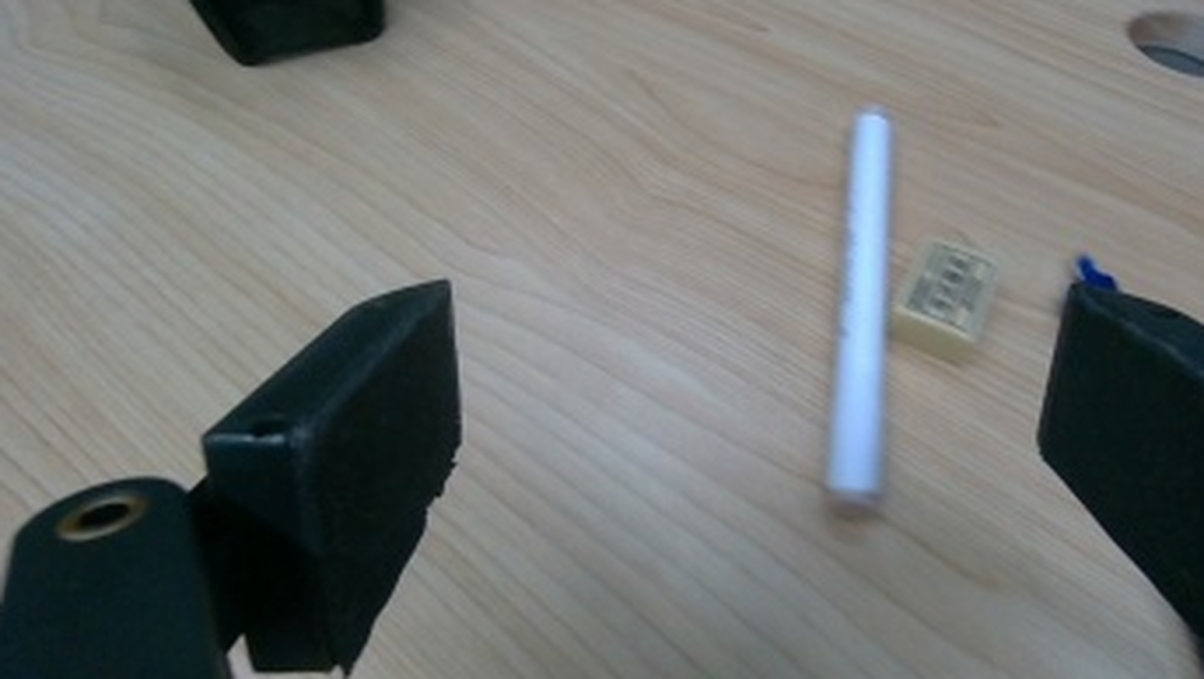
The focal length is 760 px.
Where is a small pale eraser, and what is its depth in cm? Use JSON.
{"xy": [939, 306], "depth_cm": 20.3}
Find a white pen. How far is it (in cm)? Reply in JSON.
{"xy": [859, 425], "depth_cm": 18.1}
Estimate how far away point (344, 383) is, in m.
0.069
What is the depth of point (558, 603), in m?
0.164
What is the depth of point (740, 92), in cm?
28.3
